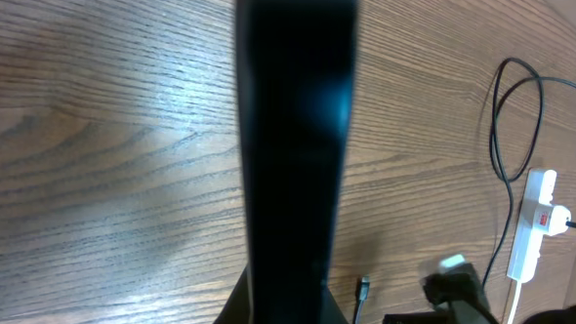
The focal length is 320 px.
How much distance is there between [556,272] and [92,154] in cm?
96.0

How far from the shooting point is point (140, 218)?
21.8cm

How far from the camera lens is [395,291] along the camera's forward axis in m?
0.398

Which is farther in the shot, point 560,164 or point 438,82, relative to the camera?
point 560,164

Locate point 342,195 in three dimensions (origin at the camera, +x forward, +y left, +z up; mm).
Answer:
(317, -54, -34)

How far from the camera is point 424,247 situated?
0.415 m

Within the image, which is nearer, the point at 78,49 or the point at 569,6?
the point at 78,49

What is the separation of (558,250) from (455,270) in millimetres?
654

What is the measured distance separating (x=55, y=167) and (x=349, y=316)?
19.8 centimetres

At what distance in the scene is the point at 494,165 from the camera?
47.9 cm

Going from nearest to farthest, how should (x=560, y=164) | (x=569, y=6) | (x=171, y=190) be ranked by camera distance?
(x=171, y=190) → (x=569, y=6) → (x=560, y=164)

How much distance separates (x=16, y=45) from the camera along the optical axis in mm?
169

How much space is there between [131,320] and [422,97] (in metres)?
0.350

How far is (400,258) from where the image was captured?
0.390 m

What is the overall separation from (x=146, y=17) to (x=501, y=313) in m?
0.737

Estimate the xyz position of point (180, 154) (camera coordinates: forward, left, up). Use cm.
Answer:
(22.5, 7.6, 0.5)

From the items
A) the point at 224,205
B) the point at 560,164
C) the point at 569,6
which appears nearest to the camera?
the point at 224,205

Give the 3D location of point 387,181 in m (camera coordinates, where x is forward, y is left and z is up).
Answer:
(0.350, -0.110, -0.021)

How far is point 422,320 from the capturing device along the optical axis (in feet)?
1.019

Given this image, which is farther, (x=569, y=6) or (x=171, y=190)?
(x=569, y=6)

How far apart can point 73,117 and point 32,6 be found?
0.061 metres

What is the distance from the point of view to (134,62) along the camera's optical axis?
0.200m

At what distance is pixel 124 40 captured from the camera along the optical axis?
19.5 cm
